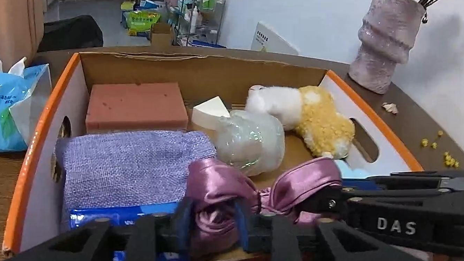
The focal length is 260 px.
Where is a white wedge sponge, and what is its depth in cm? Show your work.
Pixel: (210, 112)
Opposite edges: (194, 124), (225, 106)
Apparent size = √((225 - 194)² + (124 - 106)²) = 36 px
Actual size ≈ 4.1 cm
Depth = focal length · actual size / apparent size = 260 · 4.1 / 36 = 29.6 cm
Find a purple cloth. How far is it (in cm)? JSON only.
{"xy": [132, 164], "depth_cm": 18.6}
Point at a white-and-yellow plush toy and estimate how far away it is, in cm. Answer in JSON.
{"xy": [312, 115], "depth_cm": 27.9}
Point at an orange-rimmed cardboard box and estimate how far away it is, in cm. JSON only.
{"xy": [41, 129], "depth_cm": 14.9}
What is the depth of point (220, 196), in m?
0.149
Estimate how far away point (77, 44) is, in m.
0.864
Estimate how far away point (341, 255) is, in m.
0.065
